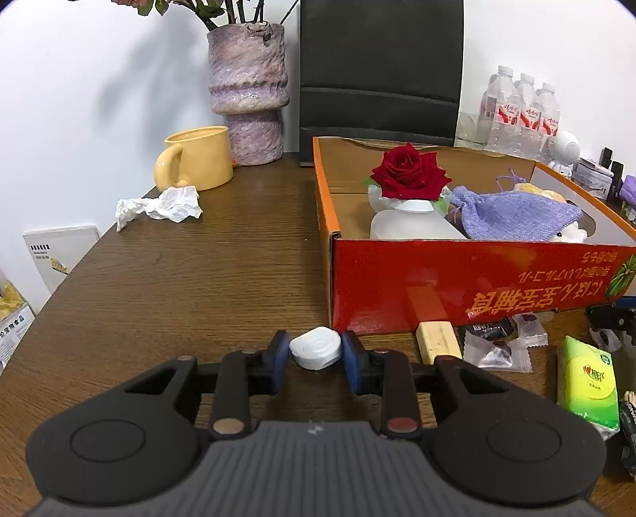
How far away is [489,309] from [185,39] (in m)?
0.649

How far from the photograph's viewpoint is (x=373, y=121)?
0.417 m

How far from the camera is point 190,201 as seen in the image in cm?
32.0

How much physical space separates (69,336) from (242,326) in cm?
14.8

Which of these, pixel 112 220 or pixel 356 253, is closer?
pixel 356 253

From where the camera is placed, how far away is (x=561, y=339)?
0.164 m

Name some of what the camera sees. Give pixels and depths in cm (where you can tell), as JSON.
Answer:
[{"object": "yellow eraser block", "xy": [439, 342], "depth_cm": 15.9}, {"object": "green tissue pack", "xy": [588, 382]}, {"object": "purple knitted pouch", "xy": [512, 215], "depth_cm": 22.8}, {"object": "red-orange cardboard box", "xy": [477, 282], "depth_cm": 15.5}, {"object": "yellow mug", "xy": [198, 159], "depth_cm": 35.5}, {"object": "purple vase", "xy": [248, 95], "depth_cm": 38.4}]

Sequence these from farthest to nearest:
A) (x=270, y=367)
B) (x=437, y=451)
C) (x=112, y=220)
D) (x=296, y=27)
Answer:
1. (x=112, y=220)
2. (x=296, y=27)
3. (x=270, y=367)
4. (x=437, y=451)

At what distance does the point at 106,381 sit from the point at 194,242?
0.161 meters

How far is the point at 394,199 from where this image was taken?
0.738ft

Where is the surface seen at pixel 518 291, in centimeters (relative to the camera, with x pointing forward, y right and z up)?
(16.3, 13.4, -1.7)

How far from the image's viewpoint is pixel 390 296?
0.518 feet

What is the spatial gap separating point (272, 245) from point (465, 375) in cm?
21.2

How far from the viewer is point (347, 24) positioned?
1.086 feet

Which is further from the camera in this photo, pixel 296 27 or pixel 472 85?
pixel 472 85

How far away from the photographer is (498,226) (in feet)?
0.770

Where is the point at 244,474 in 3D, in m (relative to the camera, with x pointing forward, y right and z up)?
(0.044, -0.013, -0.038)

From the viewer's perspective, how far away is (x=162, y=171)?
1.033 ft
